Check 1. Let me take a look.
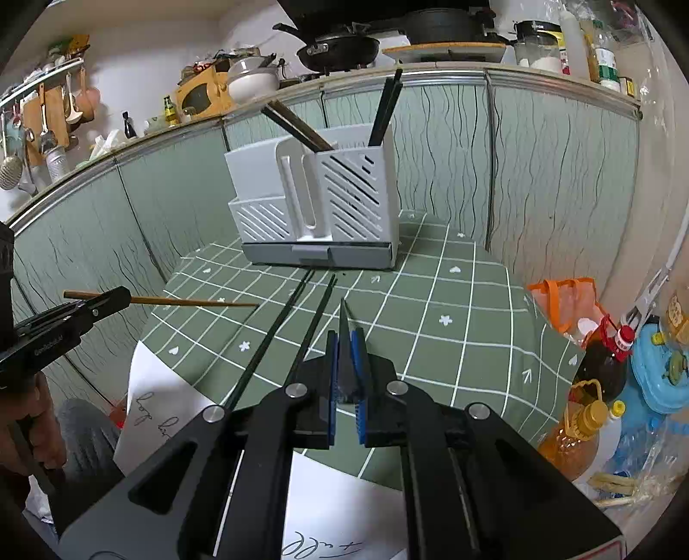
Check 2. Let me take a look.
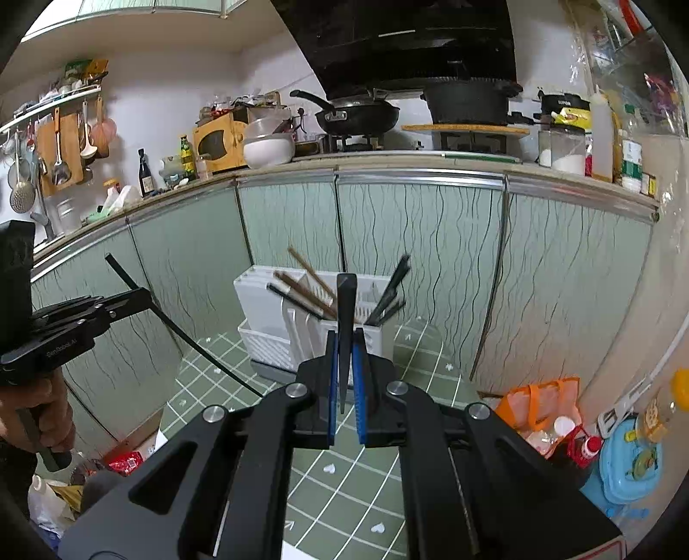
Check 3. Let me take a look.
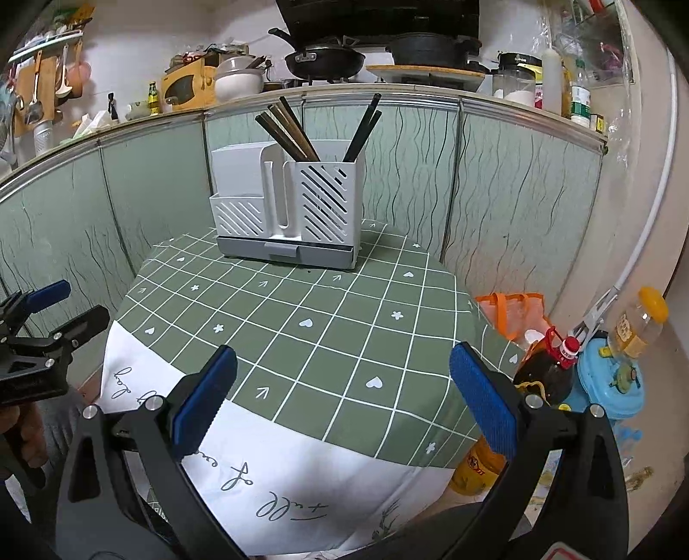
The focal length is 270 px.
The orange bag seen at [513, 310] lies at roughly 61 cm from the camera.
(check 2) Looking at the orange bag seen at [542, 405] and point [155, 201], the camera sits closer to the orange bag seen at [542, 405].
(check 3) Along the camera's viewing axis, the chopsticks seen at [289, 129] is 31 cm out.
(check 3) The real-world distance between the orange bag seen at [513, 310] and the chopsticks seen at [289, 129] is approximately 68 cm.
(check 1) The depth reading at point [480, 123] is 49 cm.
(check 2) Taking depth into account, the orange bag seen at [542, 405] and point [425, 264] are 52 cm apart.
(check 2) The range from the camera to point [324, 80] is 102 cm.
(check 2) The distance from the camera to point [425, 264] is 68 cm.
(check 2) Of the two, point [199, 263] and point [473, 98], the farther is point [199, 263].
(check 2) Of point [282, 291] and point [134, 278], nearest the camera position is point [282, 291].
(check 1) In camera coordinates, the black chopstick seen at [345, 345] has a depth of 11 cm.
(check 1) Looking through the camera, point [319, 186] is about 32 cm away.
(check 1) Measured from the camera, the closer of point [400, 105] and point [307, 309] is point [307, 309].
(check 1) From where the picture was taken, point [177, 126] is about 67 cm away.
